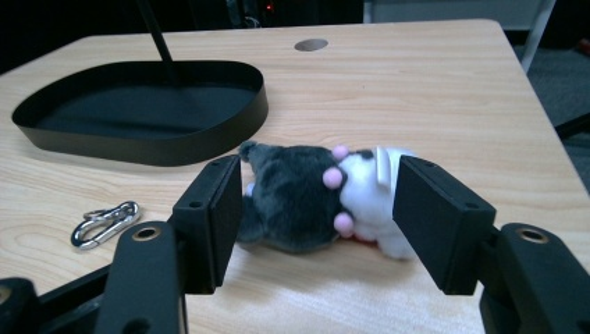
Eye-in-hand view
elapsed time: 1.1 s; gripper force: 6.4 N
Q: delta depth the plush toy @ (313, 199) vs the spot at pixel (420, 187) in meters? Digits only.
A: 0.08
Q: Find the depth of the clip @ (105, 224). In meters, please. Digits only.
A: 0.22
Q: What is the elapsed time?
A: The elapsed time is 1.1 s.
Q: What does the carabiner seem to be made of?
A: Shiny silver metal
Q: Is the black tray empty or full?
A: Empty
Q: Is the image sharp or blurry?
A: The image is fairly soft and slightly grainy, but the main objects are clear.
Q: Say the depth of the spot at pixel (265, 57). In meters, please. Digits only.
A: 0.44
